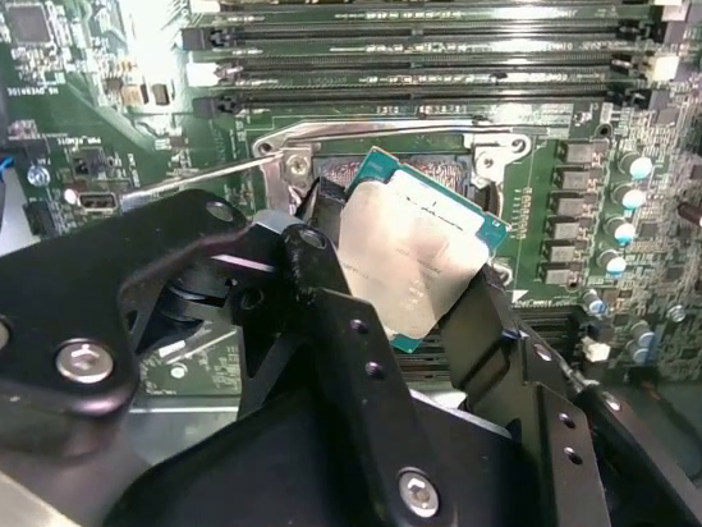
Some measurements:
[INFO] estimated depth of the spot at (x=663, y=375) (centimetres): 24.0
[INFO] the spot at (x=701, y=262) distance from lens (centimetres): 21.2
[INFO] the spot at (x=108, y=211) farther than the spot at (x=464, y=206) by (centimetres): 6.1
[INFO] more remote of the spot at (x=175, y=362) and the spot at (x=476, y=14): spot at (x=175, y=362)
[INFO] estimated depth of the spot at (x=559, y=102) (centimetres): 18.3
